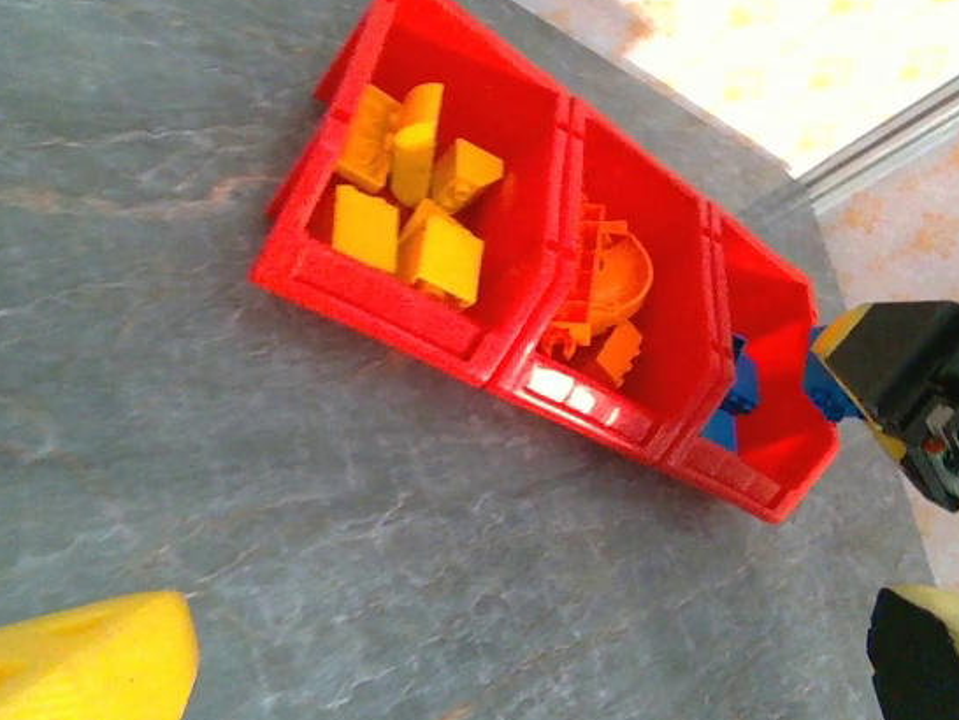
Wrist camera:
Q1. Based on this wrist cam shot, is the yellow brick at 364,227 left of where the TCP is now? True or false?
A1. True.

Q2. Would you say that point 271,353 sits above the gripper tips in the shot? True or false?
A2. True.

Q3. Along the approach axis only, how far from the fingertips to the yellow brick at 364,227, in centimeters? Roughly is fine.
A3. 25

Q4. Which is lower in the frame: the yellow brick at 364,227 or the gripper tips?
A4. The gripper tips.

